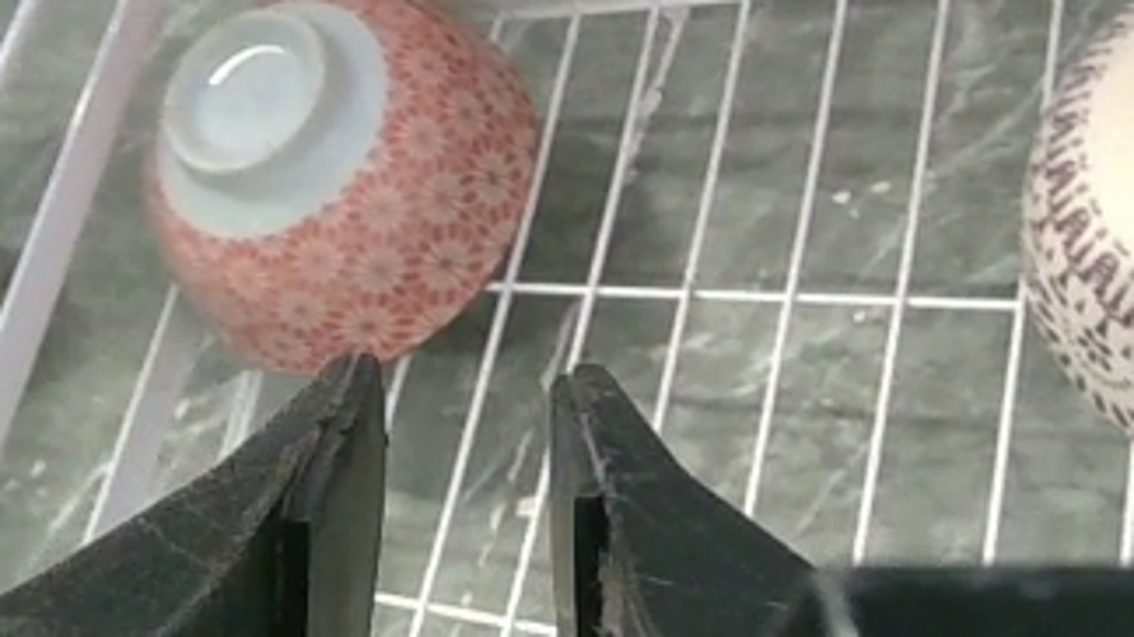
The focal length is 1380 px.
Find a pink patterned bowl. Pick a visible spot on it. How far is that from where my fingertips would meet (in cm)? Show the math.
Where the fingertips would meet: at (491, 376), depth ≈ 14.9 cm
Pink patterned bowl: at (341, 159), depth ≈ 34.4 cm
Ahead = object depth − fingertip depth = 34.4 − 14.9 = 19.5 cm
Right of the fingertips ≈ -4.1 cm
Down from the fingertips ≈ -3.2 cm
Total distance = √(ahead² + right² + down²) = √(19.5² + (-4.1)² + (-3.2)²) = 20.2 cm
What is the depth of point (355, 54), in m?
0.356
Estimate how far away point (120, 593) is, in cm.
8.4
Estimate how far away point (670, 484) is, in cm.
10.4
